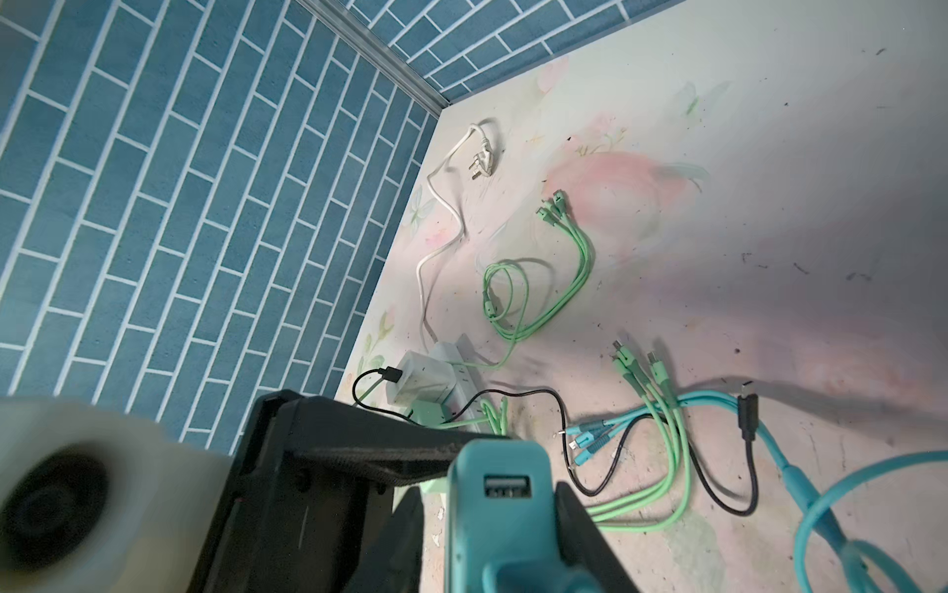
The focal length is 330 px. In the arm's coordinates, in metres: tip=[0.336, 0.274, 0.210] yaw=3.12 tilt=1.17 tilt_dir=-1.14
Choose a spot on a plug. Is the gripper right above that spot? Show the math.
Plug: at (500, 518)
Where the gripper would land: (478, 501)
Gap right in the picture ≈ 0.013 m
Gap up in the picture ≈ -0.004 m
Picture right, in the arm's axes = (cos(yaw), sin(yaw)) = (cos(3.12), sin(3.12)) = (-1.000, 0.022)
Picture up, in the arm's axes = (-sin(yaw), cos(yaw)) = (-0.022, -1.000)
Move = gap right × picture right + gap up × picture up = 0.013 × (-1.000, 0.022) + (-0.004) × (-0.022, -1.000) = (-0.013, 0.004) m
Goal = tip + move = (0.336, 0.274) + (-0.013, 0.004) = (0.323, 0.278) m
Distance to move = √((-0.013)² + 0.004²) = 0.014 m
Lined up (within 0.02 m)? 0.014 < 0.02, so yes
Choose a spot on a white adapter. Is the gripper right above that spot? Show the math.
White adapter: at (420, 379)
Where the gripper would land: (478, 501)
Gap right in the picture ≈ -0.208 m
Gap up in the picture ≈ 0.109 m
Picture right, in the arm's axes = (cos(yaw), sin(yaw)) = (cos(3.12), sin(3.12)) = (-1.000, 0.022)
Picture up, in the arm's axes = (-sin(yaw), cos(yaw)) = (-0.022, -1.000)
Move = gap right × picture right + gap up × picture up = -0.208 × (-1.000, 0.022) + 0.109 × (-0.022, -1.000) = (0.206, -0.114) m
Goal = tip + move = (0.336, 0.274) + (0.206, -0.114) = (0.542, 0.160) m
Distance to move = √(0.206² + (-0.114)²) = 0.235 m
Lined up (within 0.02 m)? 0.235 ≥ 0.02, so no
